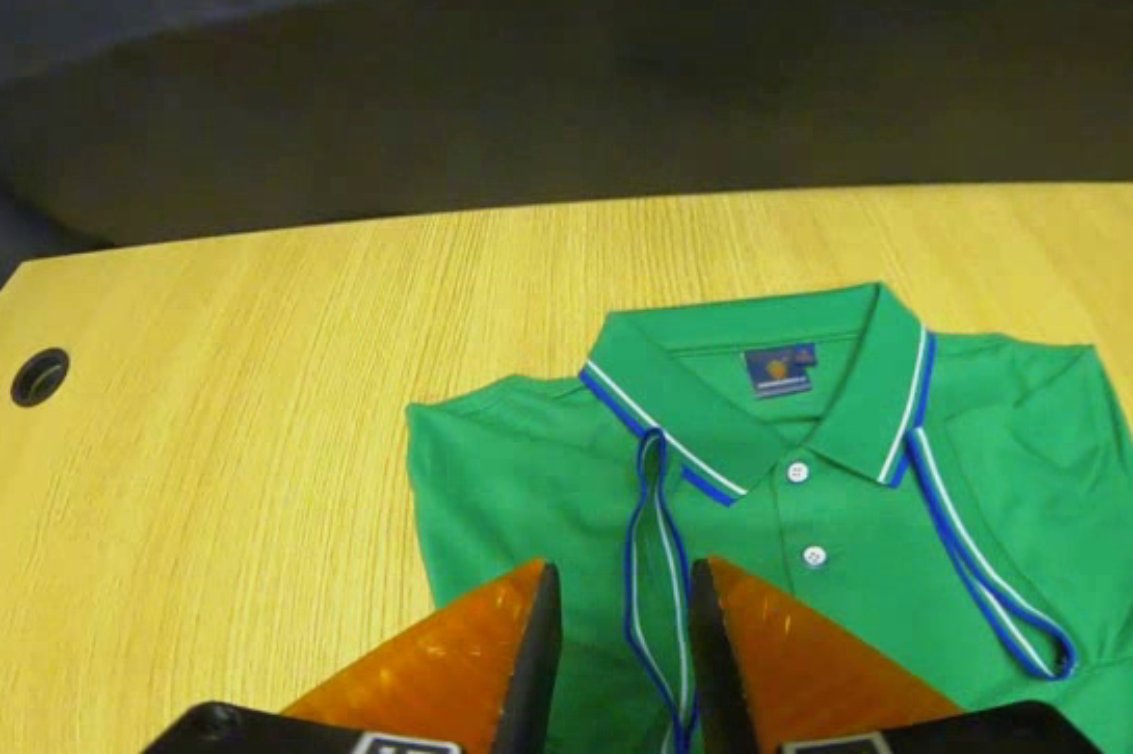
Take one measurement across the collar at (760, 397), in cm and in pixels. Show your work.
Real size ≈ 14.2 cm
Edges: (616, 414), (928, 379)
Size in the image = √((928 − 616)² + (414 − 379)²) = 314 px
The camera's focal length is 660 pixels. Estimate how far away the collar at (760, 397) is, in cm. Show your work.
Distance = focal length × real size ÷ size in the image = 660 × 14.2 ÷ 314 = 29.8 cm
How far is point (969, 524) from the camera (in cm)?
22.6
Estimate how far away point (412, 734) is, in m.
0.07
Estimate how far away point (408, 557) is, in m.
0.24
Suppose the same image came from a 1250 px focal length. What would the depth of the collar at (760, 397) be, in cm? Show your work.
Distance = focal length × real size ÷ size in the image = 1250 × 14.2 ÷ 314 = 56.5 cm
